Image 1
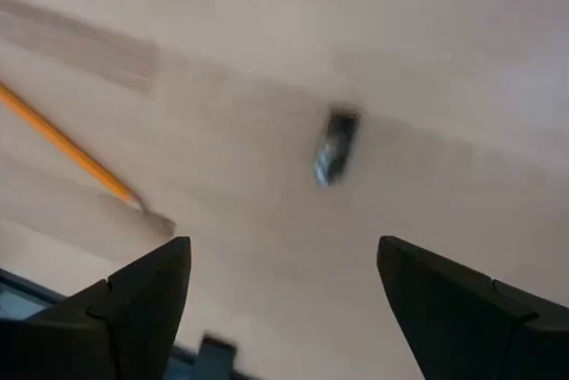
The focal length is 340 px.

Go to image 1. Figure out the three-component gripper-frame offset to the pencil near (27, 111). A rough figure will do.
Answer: left: 0.14 meters, up: 0.03 meters, forward: 0.11 meters
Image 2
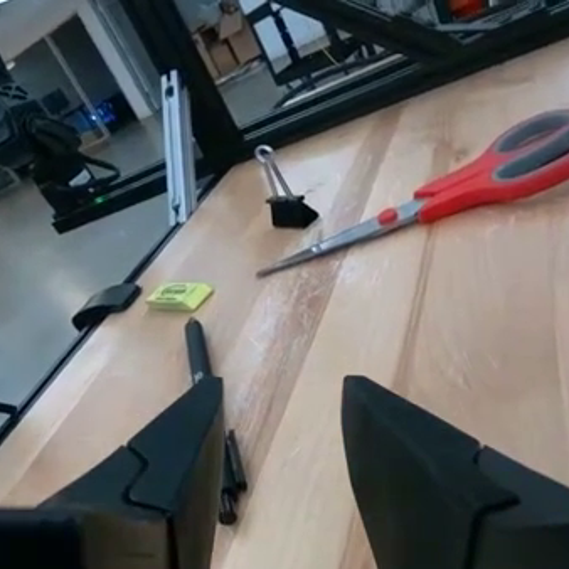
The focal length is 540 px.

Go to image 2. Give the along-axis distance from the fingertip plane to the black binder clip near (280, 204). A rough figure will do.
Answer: 0.26 meters
